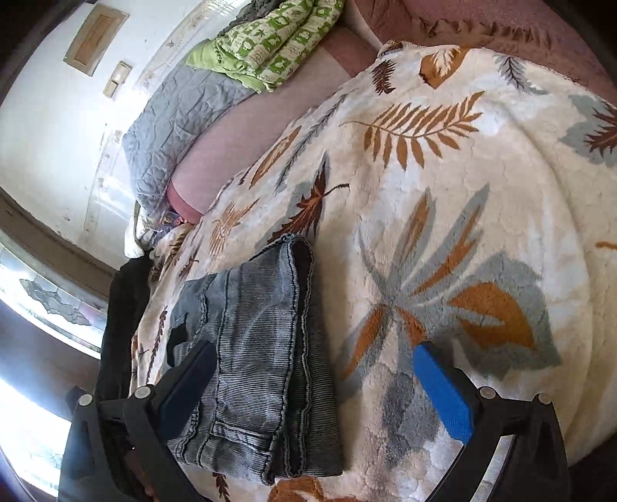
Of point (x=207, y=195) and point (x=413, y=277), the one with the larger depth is point (x=207, y=195).
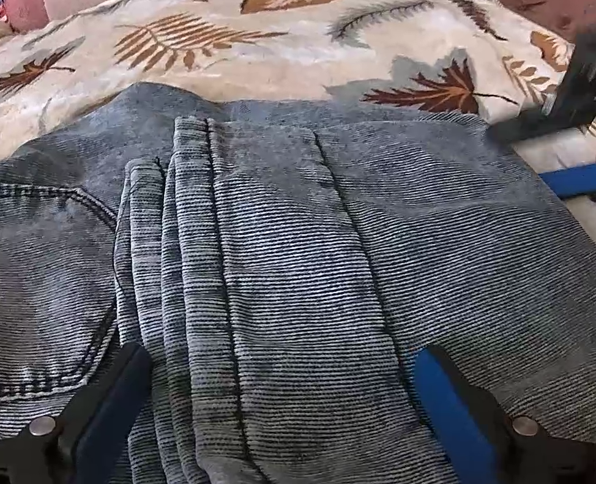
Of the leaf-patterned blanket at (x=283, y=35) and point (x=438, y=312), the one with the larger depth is the leaf-patterned blanket at (x=283, y=35).
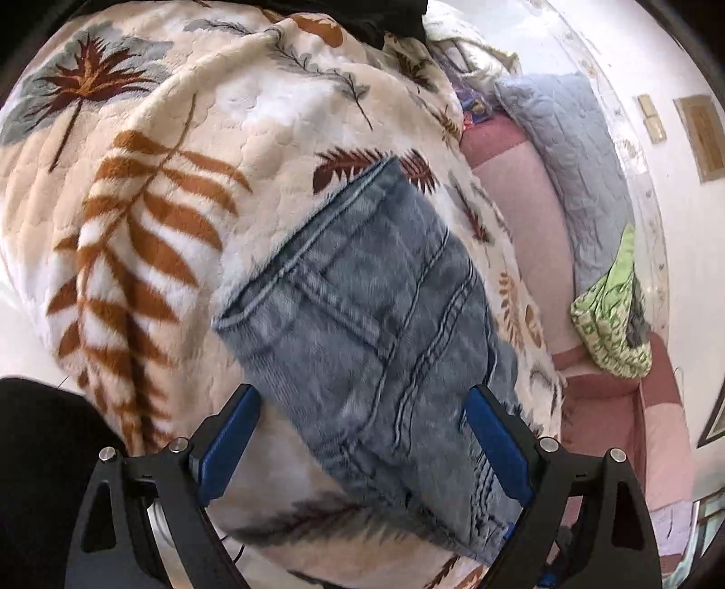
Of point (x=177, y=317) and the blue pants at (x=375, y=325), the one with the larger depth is the blue pants at (x=375, y=325).
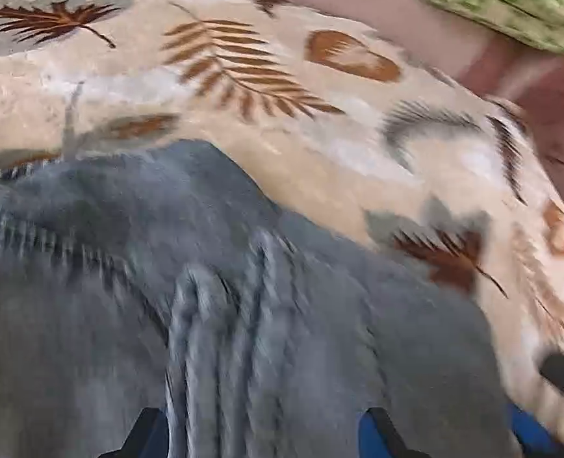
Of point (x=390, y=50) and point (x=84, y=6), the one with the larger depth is point (x=390, y=50).
